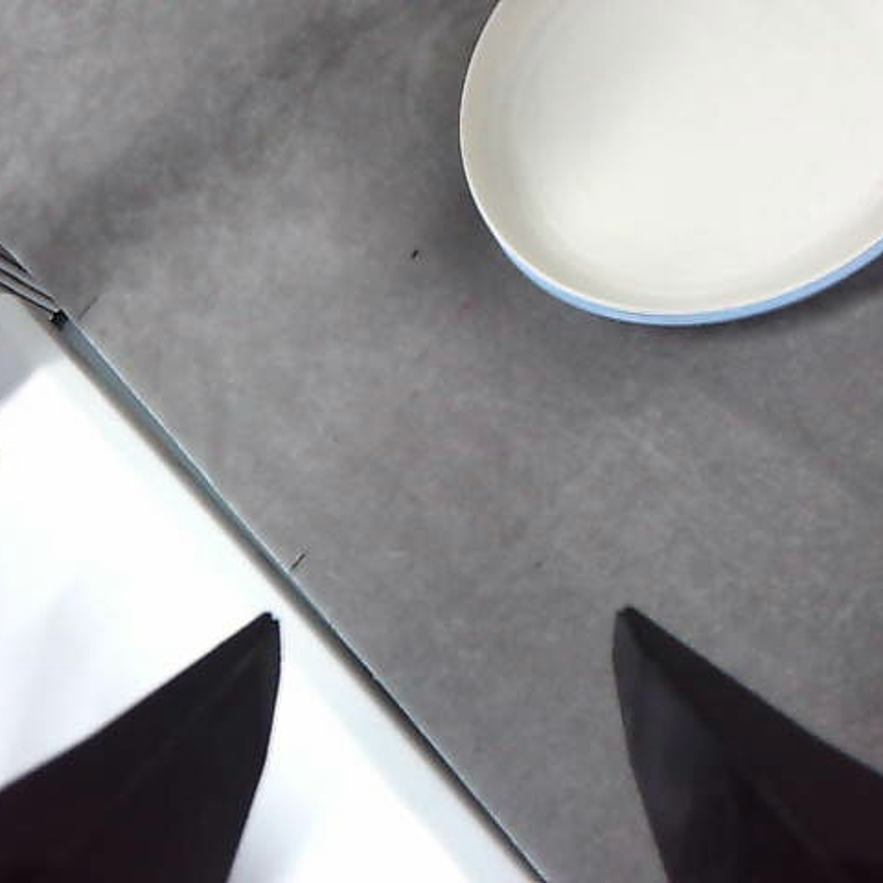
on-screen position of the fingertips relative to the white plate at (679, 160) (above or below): below
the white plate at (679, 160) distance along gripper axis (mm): 269
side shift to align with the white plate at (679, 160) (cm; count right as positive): 10.0
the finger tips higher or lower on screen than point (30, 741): higher
